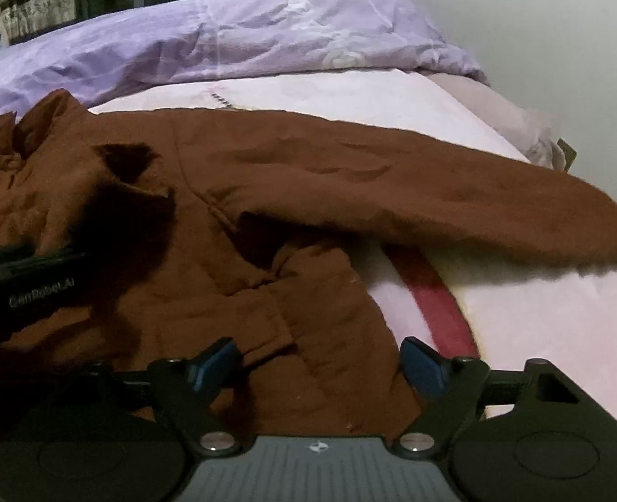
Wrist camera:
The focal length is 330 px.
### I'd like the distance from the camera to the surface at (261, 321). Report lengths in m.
About 0.161 m.

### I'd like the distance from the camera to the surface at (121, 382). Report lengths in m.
About 0.079 m.

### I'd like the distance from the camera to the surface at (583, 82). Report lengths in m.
About 0.699 m.

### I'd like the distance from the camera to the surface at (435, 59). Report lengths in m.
About 0.545 m.

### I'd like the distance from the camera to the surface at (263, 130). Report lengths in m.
About 0.291 m.

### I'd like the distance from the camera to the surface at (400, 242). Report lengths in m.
About 0.196 m.

